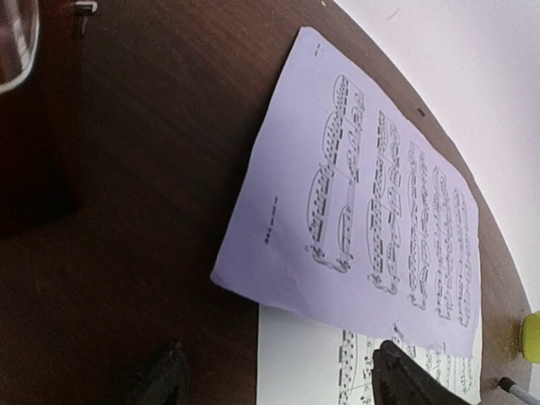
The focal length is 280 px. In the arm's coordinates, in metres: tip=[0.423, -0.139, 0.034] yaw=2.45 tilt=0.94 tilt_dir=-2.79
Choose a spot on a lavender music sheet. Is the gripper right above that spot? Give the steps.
Lavender music sheet: at (351, 235)
Going straight down, the gripper lands at: (249, 350)
Error right in the image ≈ 0.064 m
Error up in the image ≈ 0.061 m
Image right, in the arm's axes = (cos(yaw), sin(yaw)) = (cos(2.45), sin(2.45)) = (-0.770, 0.638)
Image up, in the arm's axes = (-sin(yaw), cos(yaw)) = (-0.638, -0.770)
Move = error right · image right + error up · image up = 0.064 · (-0.770, 0.638) + 0.061 · (-0.638, -0.770) = (-0.088, -0.006) m
New position = tip + move = (0.423, -0.139) + (-0.088, -0.006) = (0.335, -0.145) m
Distance to move = √((-0.088)² + (-0.006)²) = 0.088 m
Lined up (within 0.02 m)? 0.088 ≥ 0.02, so no
